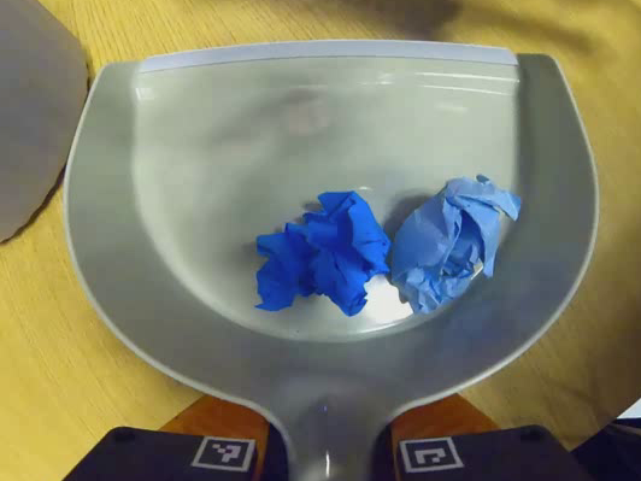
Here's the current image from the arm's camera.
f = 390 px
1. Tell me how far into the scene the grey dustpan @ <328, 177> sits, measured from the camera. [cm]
The camera is 13.9 centimeters from the grey dustpan @ <328, 177>.
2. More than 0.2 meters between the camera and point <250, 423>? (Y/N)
N.
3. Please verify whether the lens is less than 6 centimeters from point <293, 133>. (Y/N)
N.
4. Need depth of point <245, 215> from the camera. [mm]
140 millimeters or so.
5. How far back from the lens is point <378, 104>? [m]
The depth is 0.135 meters.
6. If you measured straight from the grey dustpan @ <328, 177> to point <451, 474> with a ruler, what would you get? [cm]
~11.5 centimeters
